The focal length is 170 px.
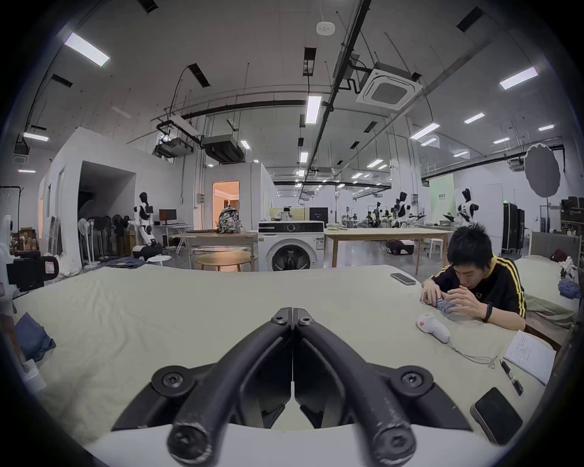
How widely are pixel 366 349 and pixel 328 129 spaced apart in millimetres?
8677

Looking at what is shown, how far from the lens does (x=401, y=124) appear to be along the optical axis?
17.133 ft

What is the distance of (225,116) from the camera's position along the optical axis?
5607mm

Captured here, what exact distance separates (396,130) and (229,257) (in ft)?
24.536

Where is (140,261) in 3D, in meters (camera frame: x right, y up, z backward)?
(-1.106, -0.204, -0.930)

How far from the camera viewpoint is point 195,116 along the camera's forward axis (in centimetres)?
336.9

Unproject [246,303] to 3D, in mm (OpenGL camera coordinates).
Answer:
(-173, -265, -606)

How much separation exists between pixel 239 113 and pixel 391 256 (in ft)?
23.624

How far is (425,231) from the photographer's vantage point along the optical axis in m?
1.660

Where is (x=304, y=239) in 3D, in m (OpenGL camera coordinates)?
(0.106, -0.053, -1.508)

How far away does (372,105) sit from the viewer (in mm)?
4829

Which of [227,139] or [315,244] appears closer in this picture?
[315,244]

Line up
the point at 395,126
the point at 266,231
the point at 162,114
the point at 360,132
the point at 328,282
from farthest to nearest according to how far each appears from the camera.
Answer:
the point at 360,132 > the point at 395,126 > the point at 162,114 > the point at 266,231 > the point at 328,282

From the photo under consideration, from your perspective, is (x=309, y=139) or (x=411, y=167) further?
(x=309, y=139)

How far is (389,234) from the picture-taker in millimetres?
1516

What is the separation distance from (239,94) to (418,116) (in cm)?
667.3

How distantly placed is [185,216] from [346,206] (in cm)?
703.0

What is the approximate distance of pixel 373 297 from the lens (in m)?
0.615

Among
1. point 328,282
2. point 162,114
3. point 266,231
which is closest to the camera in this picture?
point 328,282

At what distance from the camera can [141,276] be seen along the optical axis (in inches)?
28.92

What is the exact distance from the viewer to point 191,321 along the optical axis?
1.459ft

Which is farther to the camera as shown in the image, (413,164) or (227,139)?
(413,164)

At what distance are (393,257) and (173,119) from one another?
637.2 centimetres
